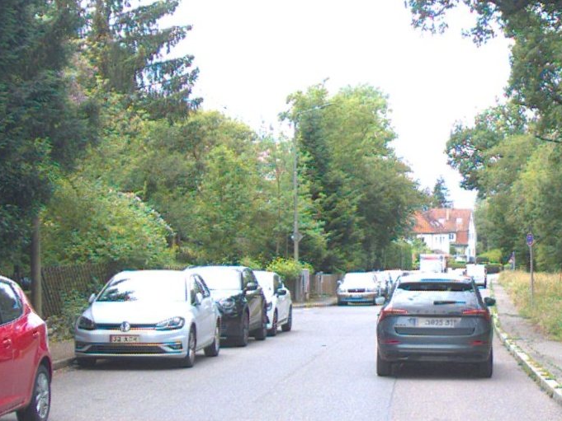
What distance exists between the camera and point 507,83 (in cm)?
5363

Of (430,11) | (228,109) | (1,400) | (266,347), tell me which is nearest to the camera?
(1,400)

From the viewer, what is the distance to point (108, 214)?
30.1m

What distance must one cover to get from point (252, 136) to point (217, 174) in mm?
8399

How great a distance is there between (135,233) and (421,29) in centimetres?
1128

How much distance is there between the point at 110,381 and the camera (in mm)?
18016

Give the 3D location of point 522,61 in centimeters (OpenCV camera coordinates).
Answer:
(956, -564, 5228)

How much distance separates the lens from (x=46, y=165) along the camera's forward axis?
2164cm

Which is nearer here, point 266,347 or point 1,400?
point 1,400

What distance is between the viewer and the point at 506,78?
175 feet

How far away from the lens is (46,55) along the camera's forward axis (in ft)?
72.5

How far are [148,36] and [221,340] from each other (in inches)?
1110

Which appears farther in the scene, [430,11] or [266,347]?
[430,11]

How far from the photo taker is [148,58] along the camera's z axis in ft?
164

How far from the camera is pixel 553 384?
16.7 metres

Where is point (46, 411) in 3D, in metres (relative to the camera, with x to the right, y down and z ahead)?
(-2.21, 1.83, 12.87)

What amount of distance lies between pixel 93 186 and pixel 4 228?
420 inches

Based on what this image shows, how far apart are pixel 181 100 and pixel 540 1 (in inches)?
660

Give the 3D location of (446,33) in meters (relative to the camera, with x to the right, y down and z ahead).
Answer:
(4.72, -4.83, 38.08)

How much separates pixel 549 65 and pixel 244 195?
12.9 meters

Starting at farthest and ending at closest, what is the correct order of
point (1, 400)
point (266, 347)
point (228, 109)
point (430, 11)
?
point (228, 109) > point (430, 11) > point (266, 347) > point (1, 400)

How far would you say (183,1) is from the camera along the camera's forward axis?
163 feet
